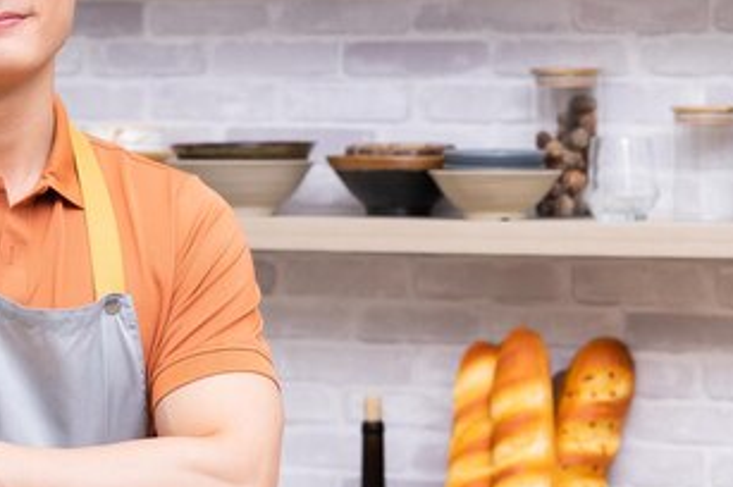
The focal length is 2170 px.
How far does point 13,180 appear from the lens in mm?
2193

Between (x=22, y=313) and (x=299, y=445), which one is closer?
(x=22, y=313)

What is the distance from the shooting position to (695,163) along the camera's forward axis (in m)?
3.36

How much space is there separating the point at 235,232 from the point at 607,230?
1.05 m

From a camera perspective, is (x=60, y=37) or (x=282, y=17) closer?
(x=60, y=37)

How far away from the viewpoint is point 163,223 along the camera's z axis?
7.34ft

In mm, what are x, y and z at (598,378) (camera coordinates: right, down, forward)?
(360, 210, 3387)

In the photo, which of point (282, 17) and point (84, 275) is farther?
point (282, 17)

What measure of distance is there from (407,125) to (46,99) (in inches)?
56.2

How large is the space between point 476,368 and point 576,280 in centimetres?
24

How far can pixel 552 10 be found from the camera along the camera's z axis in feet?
11.5

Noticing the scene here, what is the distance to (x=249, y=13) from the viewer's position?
366cm

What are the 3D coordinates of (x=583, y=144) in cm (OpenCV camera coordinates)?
(34, -15, 338)

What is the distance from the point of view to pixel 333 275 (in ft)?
12.0

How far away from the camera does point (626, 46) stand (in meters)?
3.46

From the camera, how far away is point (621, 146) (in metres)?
3.31

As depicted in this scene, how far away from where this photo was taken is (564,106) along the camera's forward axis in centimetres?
339

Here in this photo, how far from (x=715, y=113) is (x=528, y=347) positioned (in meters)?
0.46

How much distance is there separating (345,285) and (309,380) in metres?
0.17

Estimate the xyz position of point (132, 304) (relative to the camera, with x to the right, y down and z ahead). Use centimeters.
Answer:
(-24, 6, 220)

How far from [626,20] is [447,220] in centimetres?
45
